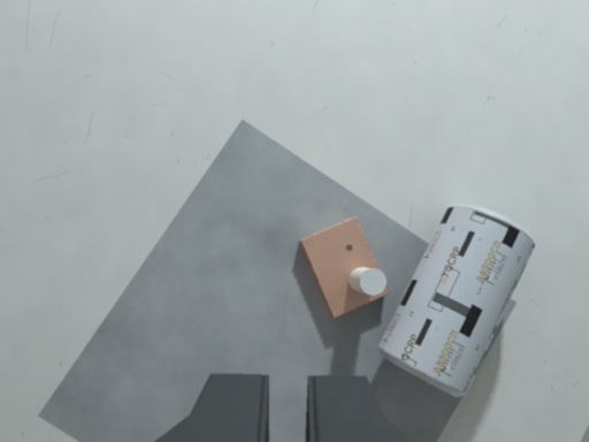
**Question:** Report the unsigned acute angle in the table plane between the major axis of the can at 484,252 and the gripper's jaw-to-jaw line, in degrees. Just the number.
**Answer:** 63

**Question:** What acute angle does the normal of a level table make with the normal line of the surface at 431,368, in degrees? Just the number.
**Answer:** 12

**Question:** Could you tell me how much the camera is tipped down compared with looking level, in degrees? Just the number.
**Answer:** 83

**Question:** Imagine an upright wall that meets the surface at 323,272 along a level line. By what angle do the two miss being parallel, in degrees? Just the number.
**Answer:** 89

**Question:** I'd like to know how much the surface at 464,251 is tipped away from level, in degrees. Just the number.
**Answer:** 36

